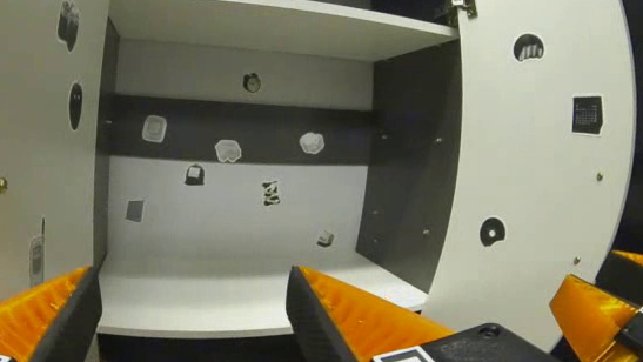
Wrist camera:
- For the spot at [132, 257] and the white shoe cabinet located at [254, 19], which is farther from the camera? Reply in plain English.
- In this photo, of the spot at [132, 257] and the white shoe cabinet located at [254, 19], the more distant one is the spot at [132, 257].
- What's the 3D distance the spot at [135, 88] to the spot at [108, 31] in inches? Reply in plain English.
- Between the spot at [135, 88] and the spot at [108, 31], the distance is 5.8 inches.
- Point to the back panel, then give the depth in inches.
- [225, 148], 25.5 inches
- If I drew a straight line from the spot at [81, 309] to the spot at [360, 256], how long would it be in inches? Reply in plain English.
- Straight-line distance, the spot at [81, 309] to the spot at [360, 256]: 26.6 inches.
